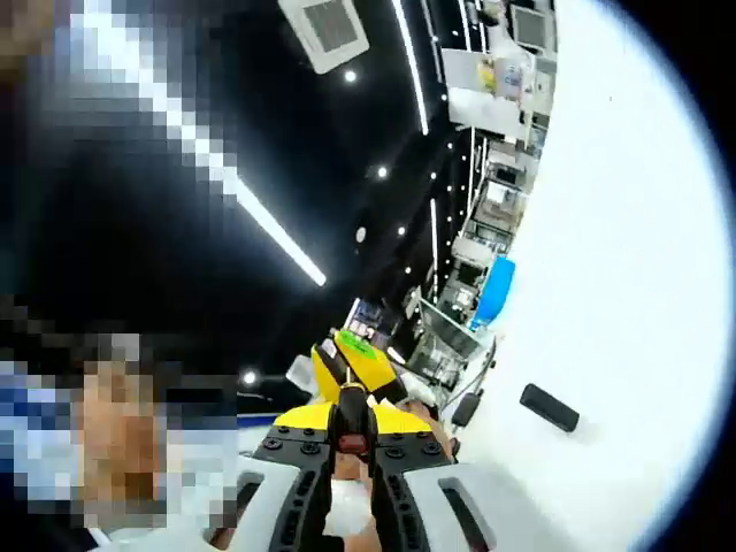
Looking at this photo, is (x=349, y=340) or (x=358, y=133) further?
(x=358, y=133)

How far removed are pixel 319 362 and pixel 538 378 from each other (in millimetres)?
253

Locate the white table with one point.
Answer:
(621,288)

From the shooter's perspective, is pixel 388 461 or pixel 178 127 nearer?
pixel 388 461

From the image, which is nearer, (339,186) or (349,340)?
(349,340)

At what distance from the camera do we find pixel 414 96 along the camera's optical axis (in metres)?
3.019

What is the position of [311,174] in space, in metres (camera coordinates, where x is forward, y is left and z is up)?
(2.527, 0.521, 1.335)

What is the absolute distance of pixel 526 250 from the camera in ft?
2.148

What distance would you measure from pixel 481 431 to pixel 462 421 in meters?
0.125

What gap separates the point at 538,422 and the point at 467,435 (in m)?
0.294

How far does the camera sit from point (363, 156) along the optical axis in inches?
118.11

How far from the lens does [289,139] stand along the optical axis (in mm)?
2088

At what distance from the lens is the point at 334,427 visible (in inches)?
3.66

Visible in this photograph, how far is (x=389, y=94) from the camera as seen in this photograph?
2672mm

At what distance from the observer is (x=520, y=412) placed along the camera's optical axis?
21.6 cm

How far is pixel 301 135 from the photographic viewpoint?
215.9 centimetres

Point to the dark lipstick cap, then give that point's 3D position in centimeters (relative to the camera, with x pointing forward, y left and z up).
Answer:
(352, 423), at (9.8, 0.2, -6.0)

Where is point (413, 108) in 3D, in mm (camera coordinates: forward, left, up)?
(3181, -963, 3080)

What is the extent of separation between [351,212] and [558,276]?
326.0 cm
